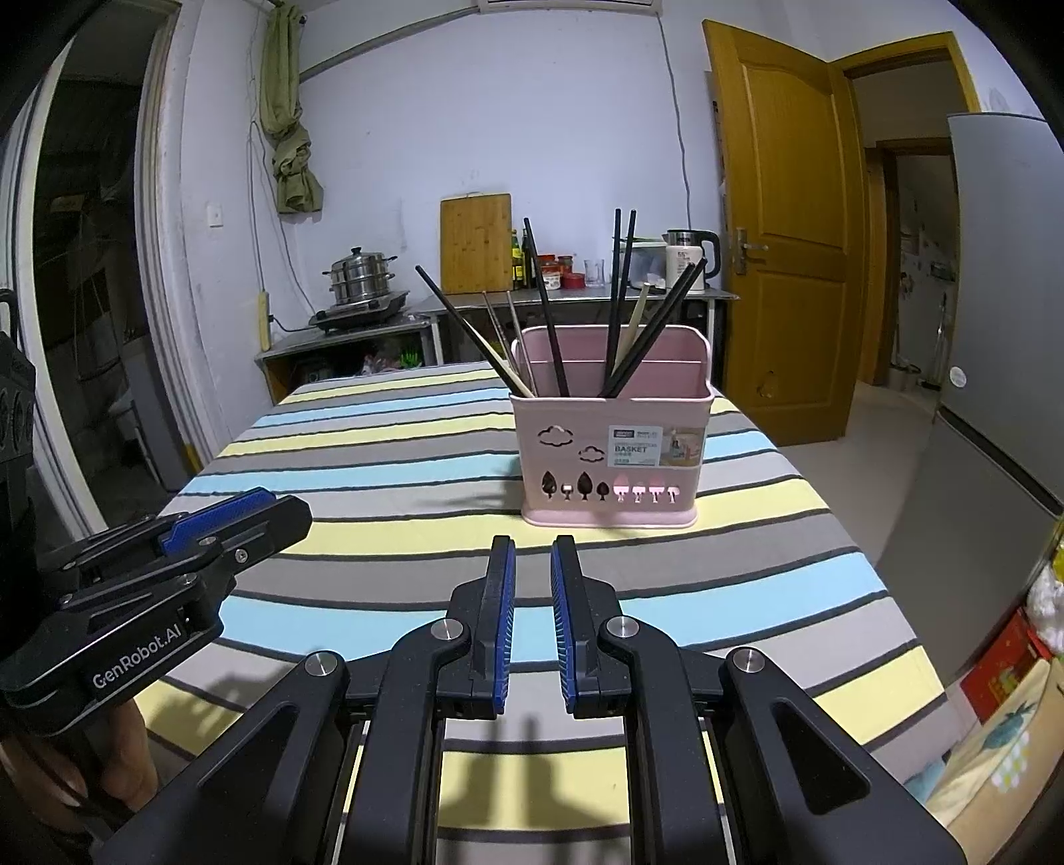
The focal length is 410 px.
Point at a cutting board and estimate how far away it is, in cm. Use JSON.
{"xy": [474, 223], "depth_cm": 153.5}
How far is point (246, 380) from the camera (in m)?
1.271
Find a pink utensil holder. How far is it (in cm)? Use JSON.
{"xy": [622, 460], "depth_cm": 29.1}
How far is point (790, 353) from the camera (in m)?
1.483
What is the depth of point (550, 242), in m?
1.612
